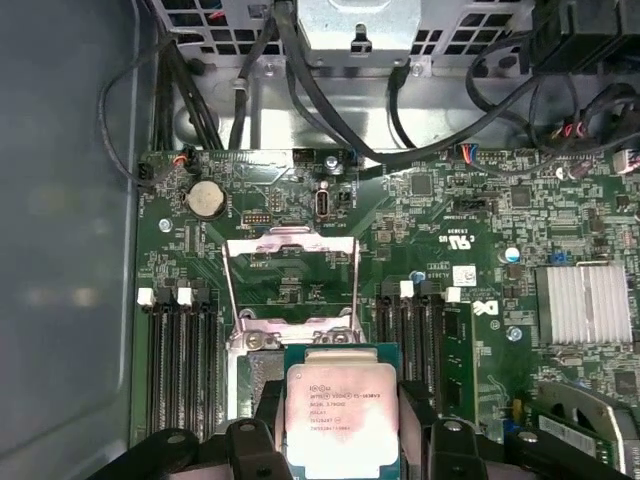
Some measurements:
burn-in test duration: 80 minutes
I'd like the distance from the camera to the thing located at 312,243. No need to be exact.
Answer:
~22 cm.
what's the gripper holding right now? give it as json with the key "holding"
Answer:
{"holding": "cpu"}
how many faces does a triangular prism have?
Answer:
five faces
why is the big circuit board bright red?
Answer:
it's not red, it's green
How much is the distance from the finned heatsink located at 585,305 to the thing located at 312,243? No need to be exact.
Answer:
~15 cm.
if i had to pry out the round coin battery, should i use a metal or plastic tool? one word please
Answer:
plastic
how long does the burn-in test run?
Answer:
the burn-in test runs for 80 minutes.
Before I pick it up, is the finned heatsink located at 585,305 wider than 9 cm? True or false?
Answer:
False.
